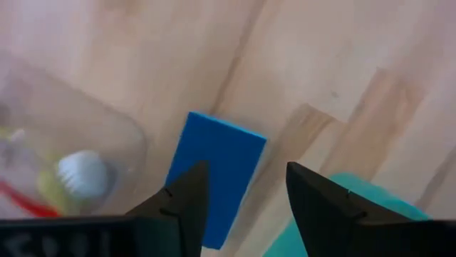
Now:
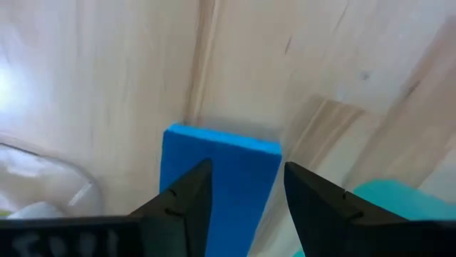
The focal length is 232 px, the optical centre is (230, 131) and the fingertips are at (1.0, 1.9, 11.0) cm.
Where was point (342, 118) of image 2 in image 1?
[319, 122]
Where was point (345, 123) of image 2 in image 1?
[321, 126]
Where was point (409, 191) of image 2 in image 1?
[364, 184]
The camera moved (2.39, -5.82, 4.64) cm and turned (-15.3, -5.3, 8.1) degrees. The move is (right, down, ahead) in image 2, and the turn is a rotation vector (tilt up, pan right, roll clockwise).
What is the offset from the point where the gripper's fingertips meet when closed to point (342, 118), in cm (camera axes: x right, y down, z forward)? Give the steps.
Match in image 1: (319, 122)
Lens distortion: small
Without the rotation = (319, 122) rotated by (15.3, 5.3, -8.1) degrees = (344, 40)
Shift in y = 40 - 118 = -78 px
Pixels from centre = 40 - 131 = -91 px
Depth = (focal length · move down - pixels from centre · move ahead) / shift = (232 · (-5.82) - (-91) · 4.64) / (-78) = (-1350.24 - (-422.24)) / (-78) = -928 / (-78) = 11.9 cm
Right of the camera = (x - centre x) · depth / focal length = (342 - 230) · 11.9 / 232 = 5.7 cm
Down from the camera = (y - centre y) · depth / focal length = (118 - 131) · 11.9 / 232 = -0.7 cm
From the fingertips = (right, down, depth) - fingertips = (5.7, -0.7, 11.9) - (1.0, 1.9, 11.0) = (4.7, -2.6, 0.9) cm
Would closing now pinch that exact spot? no
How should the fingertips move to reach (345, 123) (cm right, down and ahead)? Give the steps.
Match in image 1: (321, 126)
Lens distortion: small
Without the rotation = (321, 126) rotated by (15.3, 5.3, -8.1) degrees = (346, 45)
Shift in y = 45 - 123 = -78 px
Pixels from centre = 45 - 131 = -86 px
Depth = (focal length · move down - pixels from centre · move ahead) / shift = (232 · (-5.82) - (-86) · 4.64) / (-78) = (-1350.24 - (-399.04)) / (-78) = -951.2 / (-78) = 12.2 cm
Right of the camera = (x - centre x) · depth / focal length = (345 - 230) · 12.2 / 232 = 6.0 cm
Down from the camera = (y - centre y) · depth / focal length = (123 - 131) · 12.2 / 232 = -0.4 cm
From the fingertips = (right, down, depth) - fingertips = (6.0, -0.4, 12.2) - (1.0, 1.9, 11.0) = (5.0, -2.3, 1.2) cm
Would closing now pinch that exact spot? no
